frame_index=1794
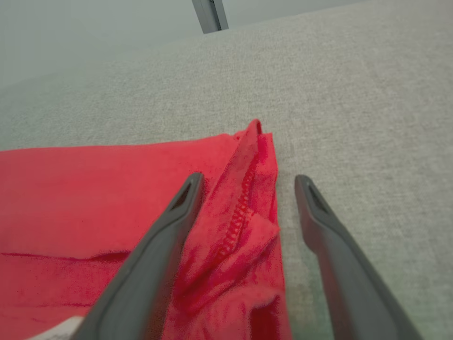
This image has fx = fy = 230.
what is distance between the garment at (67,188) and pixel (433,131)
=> approx. 209 millimetres
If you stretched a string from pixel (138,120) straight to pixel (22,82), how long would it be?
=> approx. 290 millimetres
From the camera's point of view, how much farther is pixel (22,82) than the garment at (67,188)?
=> approx. 203 millimetres
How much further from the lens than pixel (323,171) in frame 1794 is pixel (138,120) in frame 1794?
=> approx. 68 millimetres
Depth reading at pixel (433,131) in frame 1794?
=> approx. 111 millimetres
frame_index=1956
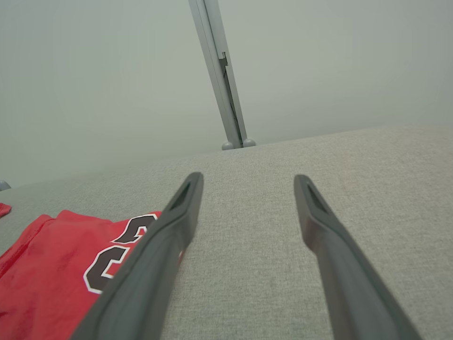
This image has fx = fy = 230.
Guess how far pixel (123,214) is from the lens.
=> approx. 331 millimetres
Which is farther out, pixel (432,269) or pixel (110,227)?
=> pixel (110,227)
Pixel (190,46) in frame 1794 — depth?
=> approx. 257 millimetres
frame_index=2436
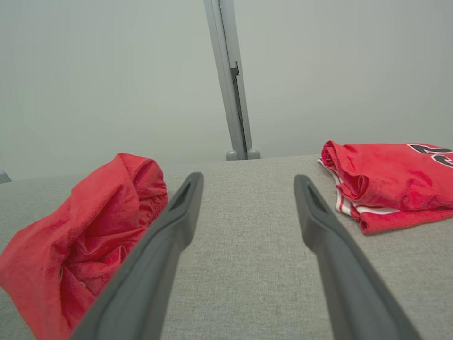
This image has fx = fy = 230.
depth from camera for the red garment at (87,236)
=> approx. 216 millimetres
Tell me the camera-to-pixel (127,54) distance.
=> approx. 637 millimetres
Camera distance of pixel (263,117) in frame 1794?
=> approx. 149 millimetres
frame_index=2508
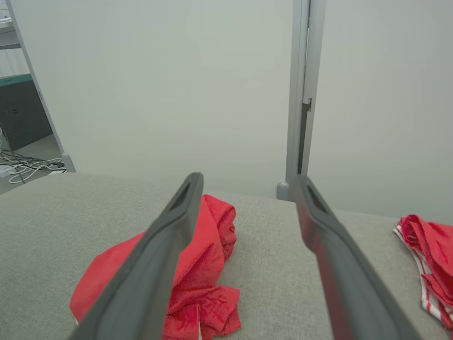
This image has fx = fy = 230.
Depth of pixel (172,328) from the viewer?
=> approx. 196 millimetres
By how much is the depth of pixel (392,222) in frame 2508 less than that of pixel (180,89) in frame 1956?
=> 311 millimetres
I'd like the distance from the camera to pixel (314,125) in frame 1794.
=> approx. 134 millimetres
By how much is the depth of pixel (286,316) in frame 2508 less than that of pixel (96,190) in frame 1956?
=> 190 millimetres
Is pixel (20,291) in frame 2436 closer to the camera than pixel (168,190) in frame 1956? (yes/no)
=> yes
